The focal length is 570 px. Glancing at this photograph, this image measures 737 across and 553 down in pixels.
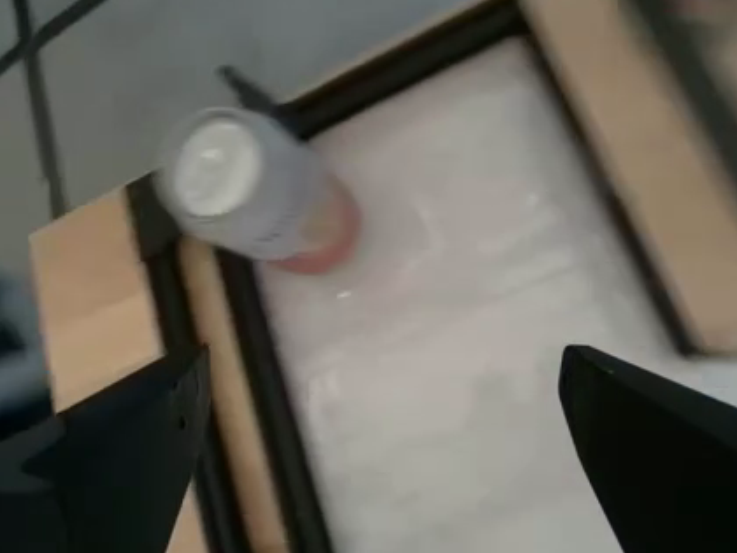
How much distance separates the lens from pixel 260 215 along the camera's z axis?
26.0cm

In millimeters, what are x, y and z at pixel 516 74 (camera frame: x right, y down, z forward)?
(86, -119, 343)

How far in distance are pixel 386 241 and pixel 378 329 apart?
0.054 m

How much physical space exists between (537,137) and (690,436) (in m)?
0.282

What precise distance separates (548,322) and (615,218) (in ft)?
0.209

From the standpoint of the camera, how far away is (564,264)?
320 millimetres

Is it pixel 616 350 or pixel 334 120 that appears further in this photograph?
pixel 334 120

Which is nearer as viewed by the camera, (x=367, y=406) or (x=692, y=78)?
(x=692, y=78)

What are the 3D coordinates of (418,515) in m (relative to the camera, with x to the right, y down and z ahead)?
(0.027, 0.135, 0.324)

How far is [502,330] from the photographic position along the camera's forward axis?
0.325 m

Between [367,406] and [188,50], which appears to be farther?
[188,50]

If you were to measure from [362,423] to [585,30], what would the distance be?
0.243 metres

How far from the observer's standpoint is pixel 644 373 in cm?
9.4

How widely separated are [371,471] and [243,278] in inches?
5.68

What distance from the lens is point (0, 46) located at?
1678mm

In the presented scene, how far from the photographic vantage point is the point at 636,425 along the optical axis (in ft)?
0.279

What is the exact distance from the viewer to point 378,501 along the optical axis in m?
0.332

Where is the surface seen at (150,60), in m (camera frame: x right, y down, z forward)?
(-0.601, -0.593, 1.502)

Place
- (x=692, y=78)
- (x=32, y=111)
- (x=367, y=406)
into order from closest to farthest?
(x=692, y=78)
(x=367, y=406)
(x=32, y=111)

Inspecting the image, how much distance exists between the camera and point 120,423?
0.070 meters

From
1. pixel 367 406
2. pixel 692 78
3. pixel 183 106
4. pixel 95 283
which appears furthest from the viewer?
pixel 183 106

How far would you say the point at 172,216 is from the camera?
38.0 cm
